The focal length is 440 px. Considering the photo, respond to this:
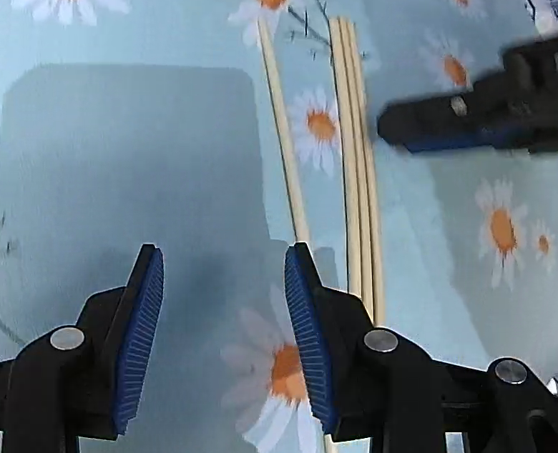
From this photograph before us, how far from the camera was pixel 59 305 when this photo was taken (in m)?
0.125

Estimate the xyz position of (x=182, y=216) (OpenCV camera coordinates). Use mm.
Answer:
(-33, -3, 151)

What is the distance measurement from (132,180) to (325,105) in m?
0.095

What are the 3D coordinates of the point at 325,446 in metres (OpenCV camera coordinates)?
(0.020, 0.086, 0.156)

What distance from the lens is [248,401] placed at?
0.483 ft

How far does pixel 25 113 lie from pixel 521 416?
0.162m

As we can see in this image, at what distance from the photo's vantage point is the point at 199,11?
175 mm

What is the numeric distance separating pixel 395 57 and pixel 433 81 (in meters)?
0.030

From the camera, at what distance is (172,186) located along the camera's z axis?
0.499ft

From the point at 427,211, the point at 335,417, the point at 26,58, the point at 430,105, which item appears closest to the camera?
the point at 335,417

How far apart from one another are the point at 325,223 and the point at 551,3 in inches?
11.14

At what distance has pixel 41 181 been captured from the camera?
13.0 cm

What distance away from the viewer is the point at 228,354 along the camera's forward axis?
0.486 feet

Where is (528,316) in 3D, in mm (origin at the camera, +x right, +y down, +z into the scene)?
(151, 60, 234)

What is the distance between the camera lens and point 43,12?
140mm

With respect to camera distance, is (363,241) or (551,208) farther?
(551,208)

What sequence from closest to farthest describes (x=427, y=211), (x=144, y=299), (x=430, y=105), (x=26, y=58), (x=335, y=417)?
(x=335, y=417), (x=144, y=299), (x=26, y=58), (x=430, y=105), (x=427, y=211)

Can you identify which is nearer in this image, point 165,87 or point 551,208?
point 165,87

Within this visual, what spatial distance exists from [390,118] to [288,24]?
7.2 cm

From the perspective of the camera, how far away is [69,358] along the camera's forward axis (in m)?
0.074

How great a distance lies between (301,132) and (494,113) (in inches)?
3.17

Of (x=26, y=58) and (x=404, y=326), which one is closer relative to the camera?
(x=26, y=58)

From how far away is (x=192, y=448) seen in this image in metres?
0.134
